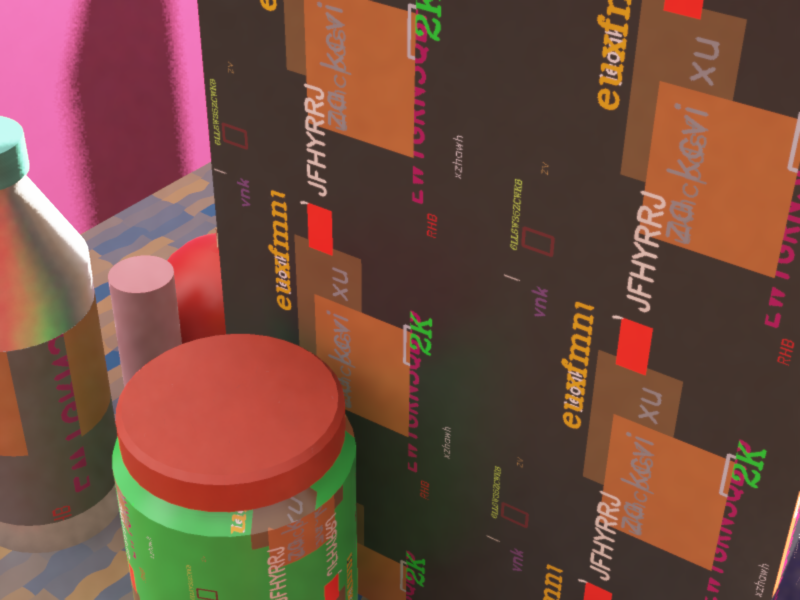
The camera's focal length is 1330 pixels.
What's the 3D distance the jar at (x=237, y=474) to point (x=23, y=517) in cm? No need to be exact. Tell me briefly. 16 cm
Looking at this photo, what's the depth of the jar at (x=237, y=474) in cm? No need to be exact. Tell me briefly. About 38 cm.
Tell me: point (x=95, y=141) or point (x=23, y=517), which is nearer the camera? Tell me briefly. It's point (x=23, y=517).
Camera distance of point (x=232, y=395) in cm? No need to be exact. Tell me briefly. Depth: 41 cm.
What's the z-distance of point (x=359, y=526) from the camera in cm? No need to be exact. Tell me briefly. The camera is 47 cm from point (x=359, y=526).
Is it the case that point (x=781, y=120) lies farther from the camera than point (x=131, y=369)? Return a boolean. false
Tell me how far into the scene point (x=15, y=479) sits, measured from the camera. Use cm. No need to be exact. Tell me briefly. I'd estimate 49 cm.
